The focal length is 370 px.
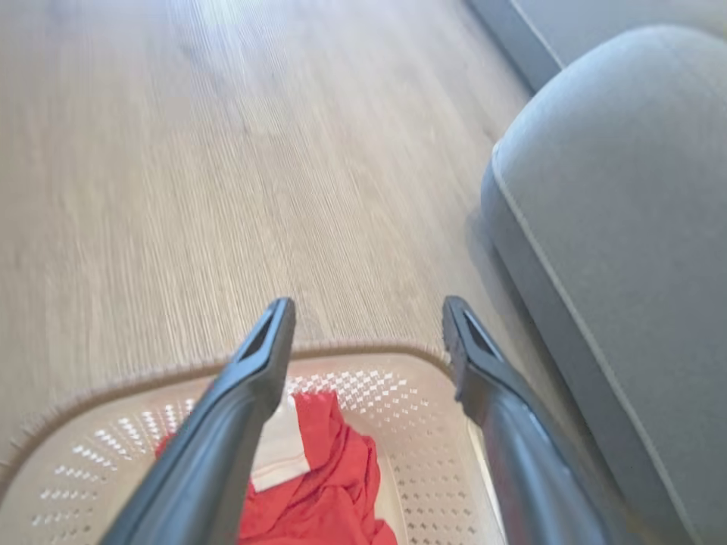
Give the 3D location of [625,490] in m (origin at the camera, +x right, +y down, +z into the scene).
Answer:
(0.309, 0.259, 0.420)

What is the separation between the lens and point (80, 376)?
32.7 centimetres

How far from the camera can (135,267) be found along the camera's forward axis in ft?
1.257

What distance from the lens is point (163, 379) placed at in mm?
215

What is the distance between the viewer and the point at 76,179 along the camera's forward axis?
1.312 ft

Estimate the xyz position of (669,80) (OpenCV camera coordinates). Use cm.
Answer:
(28.1, -17.6, 31.2)

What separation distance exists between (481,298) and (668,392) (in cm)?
24.2

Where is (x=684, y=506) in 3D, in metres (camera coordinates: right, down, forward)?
(0.319, 0.234, 0.345)

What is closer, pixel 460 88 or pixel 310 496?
pixel 310 496

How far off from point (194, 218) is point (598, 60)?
47.6 centimetres

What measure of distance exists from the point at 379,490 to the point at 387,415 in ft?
0.259

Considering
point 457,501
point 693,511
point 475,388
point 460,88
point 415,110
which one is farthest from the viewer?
point 460,88

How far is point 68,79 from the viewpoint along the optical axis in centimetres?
44.6

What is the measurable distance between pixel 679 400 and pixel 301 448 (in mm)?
356

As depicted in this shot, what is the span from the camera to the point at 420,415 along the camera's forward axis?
31.2 cm

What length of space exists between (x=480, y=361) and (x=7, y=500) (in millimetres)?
225

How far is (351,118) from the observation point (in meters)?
0.602

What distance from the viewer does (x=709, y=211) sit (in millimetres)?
299

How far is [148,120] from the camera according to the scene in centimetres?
46.3

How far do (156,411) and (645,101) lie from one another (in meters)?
0.475

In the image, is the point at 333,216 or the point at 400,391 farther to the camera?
the point at 333,216

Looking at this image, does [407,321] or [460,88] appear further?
[460,88]

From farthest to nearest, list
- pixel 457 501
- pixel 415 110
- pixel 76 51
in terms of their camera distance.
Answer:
1. pixel 415 110
2. pixel 76 51
3. pixel 457 501
